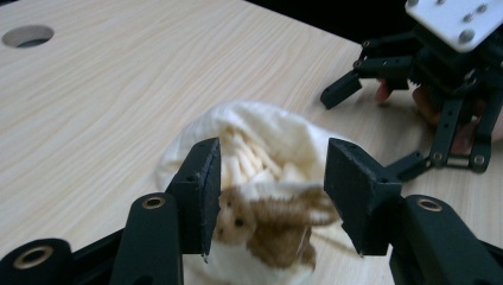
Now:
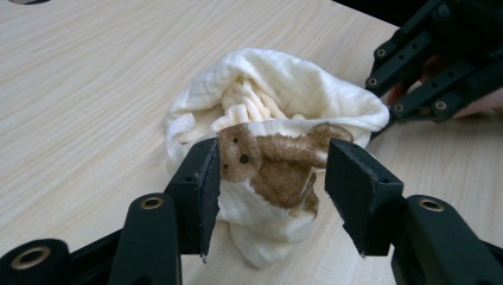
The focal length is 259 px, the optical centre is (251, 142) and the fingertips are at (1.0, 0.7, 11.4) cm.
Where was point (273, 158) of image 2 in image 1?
[267, 223]
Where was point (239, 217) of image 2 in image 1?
[237, 278]
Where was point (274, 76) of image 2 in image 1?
[263, 128]
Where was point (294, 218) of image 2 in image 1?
[293, 273]
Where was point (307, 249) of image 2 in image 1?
out of view
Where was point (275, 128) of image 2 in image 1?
[268, 191]
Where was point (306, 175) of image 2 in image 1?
[301, 233]
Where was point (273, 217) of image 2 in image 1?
[272, 279]
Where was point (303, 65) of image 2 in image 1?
[290, 119]
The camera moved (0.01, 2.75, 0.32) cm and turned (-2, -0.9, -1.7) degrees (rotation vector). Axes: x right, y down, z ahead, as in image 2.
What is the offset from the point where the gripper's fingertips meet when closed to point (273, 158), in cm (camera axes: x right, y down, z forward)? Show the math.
Match in image 1: (267, 223)
Lens distortion: small
With the camera's turn undone = (267, 223) rotated by (2, 0.9, 1.7) degrees = (269, 214)
Parallax in y = 214 − 158 = 56 px
Pixels from centre = 214 − 142 = 72 px
Depth = (focal length × move down − pixels from centre × move ahead) / parallax = (259 × 2.75 − 72 × 0.32) / 56 = (712.25 − 23.04) / 56 = 689.21 / 56 = 12.3 cm
Right of the camera = (x − centre x) × depth / focal length = (273 − 251) × 12.3 / 259 = 1.0 cm
Down from the camera = (y − centre y) × depth / focal length = (158 − 142) × 12.3 / 259 = 0.8 cm
From the fingertips = (right, down, depth) − fingertips = (1.0, 0.8, 12.3) − (1.0, 0.7, 11.4) = (0.0, 0.1, 0.9) cm
Would closing now pinch that exact spot? maybe
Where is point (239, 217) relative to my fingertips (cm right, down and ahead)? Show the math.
Match in image 1: (237, 278)
Lens distortion: small
With the camera's turn undone = (237, 278) rotated by (2, 0.9, 1.7) degrees = (237, 266)
Parallax in y = 266 − 217 = 49 px
Pixels from centre = 266 − 142 = 124 px
Depth = (focal length × move down − pixels from centre × move ahead) / parallax = (259 × 2.75 − 124 × 0.32) / 49 = (712.25 − 39.68) / 49 = 672.57 / 49 = 13.7 cm
Right of the camera = (x − centre x) × depth / focal length = (239 − 251) × 13.7 / 259 = -0.6 cm
Down from the camera = (y − centre y) × depth / focal length = (217 − 142) × 13.7 / 259 = 4.0 cm
From the fingertips = (right, down, depth) − fingertips = (-0.6, 4.0, 13.7) − (1.0, 0.7, 11.4) = (-1.6, 3.3, 2.3) cm
Would closing now pinch that exact spot? no
